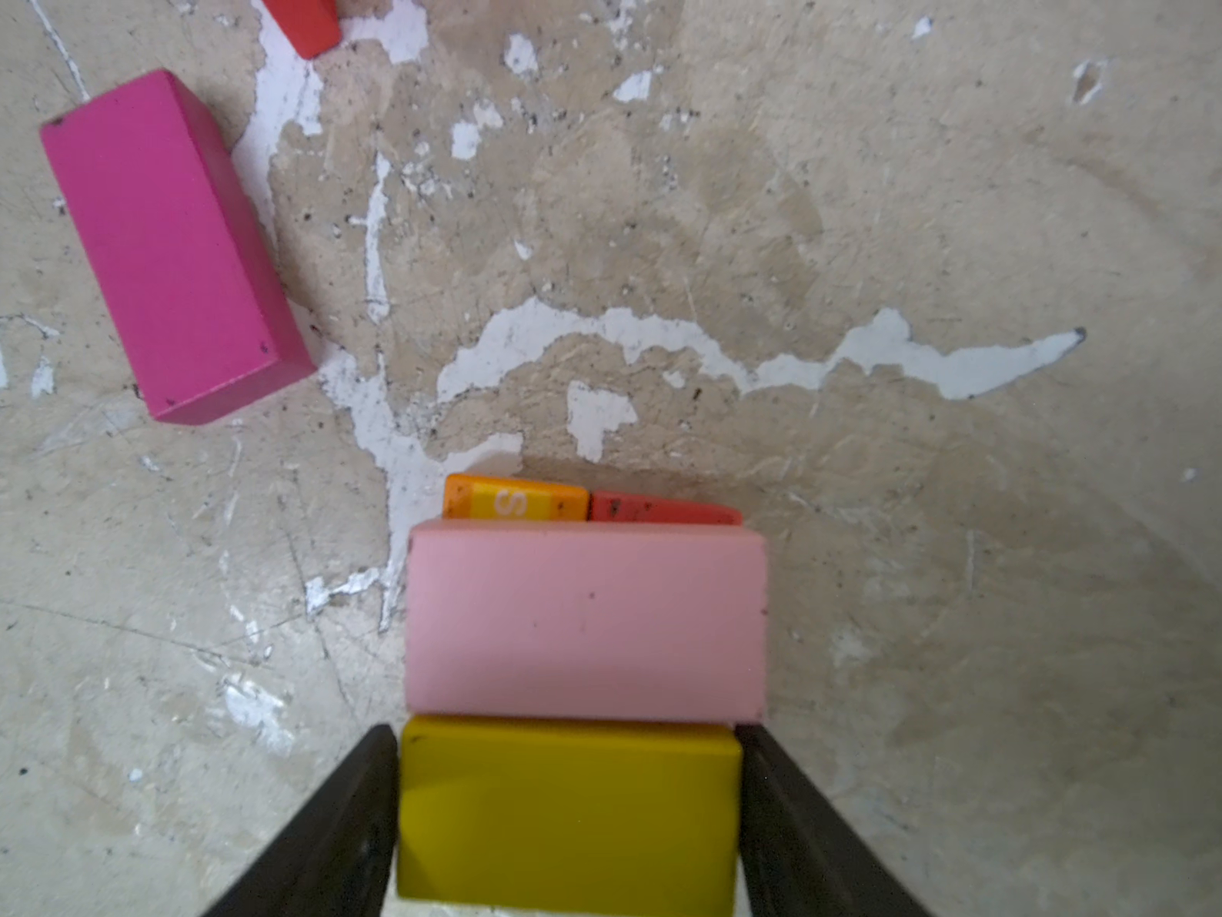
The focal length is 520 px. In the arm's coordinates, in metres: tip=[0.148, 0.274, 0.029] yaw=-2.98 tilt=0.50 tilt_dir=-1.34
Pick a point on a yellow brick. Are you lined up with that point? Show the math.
Yellow brick: at (568, 817)
Where the gripper would land: (556, 757)
Offset right in the image ≈ 0.002 m
Offset up in the image ≈ -0.004 m
Image right, in the arm's axes = (cos(yaw), sin(yaw)) = (cos(-2.98), sin(-2.98)) = (-0.987, -0.161)
Image up, in the arm's axes = (-sin(yaw), cos(yaw)) = (0.161, -0.987)
Move = offset right × image right + offset up × image up = 0.002 × (-0.987, -0.161) + (-0.004) × (0.161, -0.987) = (-0.003, 0.004) m
New position = tip + move = (0.148, 0.274) + (-0.003, 0.004) = (0.145, 0.278) m
Length of the move = √((-0.003)² + 0.004²) = 0.005 m
Lined up (within 0.02 m)? 0.005 < 0.02, so yes
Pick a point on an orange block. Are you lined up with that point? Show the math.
Orange block: at (515, 503)
Where the gripper would land: (556, 757)
Offset right in the image ≈ -0.008 m
Offset up in the image ≈ 0.043 m
Image right, in the arm's axes = (cos(yaw), sin(yaw)) = (cos(-2.98), sin(-2.98)) = (-0.987, -0.161)
Image up, in the arm's axes = (-sin(yaw), cos(yaw)) = (0.161, -0.987)
Move = offset right × image right + offset up × image up = -0.008 × (-0.987, -0.161) + 0.043 × (0.161, -0.987) = (0.015, -0.041) m
New position = tip + move = (0.148, 0.274) + (0.015, -0.041) = (0.163, 0.233) m
Length of the move = √(0.015² + (-0.041)²) = 0.044 m
Lined up (within 0.02 m)? 0.044 ≥ 0.02, so no
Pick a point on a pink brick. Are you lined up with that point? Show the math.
Pink brick: at (585, 624)
Where the gripper would land: (556, 757)
Offset right in the image ≈ 0.005 m
Offset up in the image ≈ 0.025 m
Image right, in the arm's axes = (cos(yaw), sin(yaw)) = (cos(-2.98), sin(-2.98)) = (-0.987, -0.161)
Image up, in the arm's axes = (-sin(yaw), cos(yaw)) = (0.161, -0.987)
Move = offset right × image right + offset up × image up = 0.005 × (-0.987, -0.161) + 0.025 × (0.161, -0.987) = (-0.001, -0.025) m
New position = tip + move = (0.148, 0.274) + (-0.001, -0.025) = (0.147, 0.249) m
Length of the move = √((-0.001)² + (-0.025)²) = 0.025 m
Lined up (within 0.02 m)? 0.025 ≥ 0.02, so no
